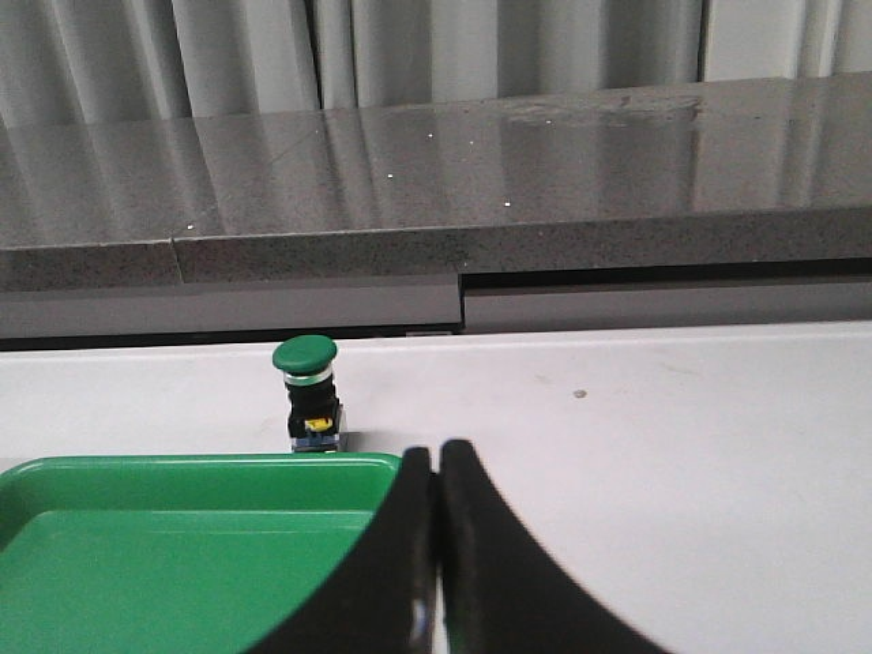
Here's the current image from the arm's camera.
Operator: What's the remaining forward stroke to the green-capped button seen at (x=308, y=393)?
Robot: Depth-wise, along the approach, the green-capped button seen at (x=308, y=393) lies in front of the fingers by 25.2 cm.
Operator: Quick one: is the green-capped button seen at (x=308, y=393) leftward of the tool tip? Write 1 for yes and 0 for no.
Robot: 1
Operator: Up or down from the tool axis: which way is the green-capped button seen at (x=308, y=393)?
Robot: To aim directly at the green-capped button seen at (x=308, y=393), the end effector must shift, in its own frame, down.
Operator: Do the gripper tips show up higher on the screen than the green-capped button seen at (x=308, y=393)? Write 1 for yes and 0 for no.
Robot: 0.
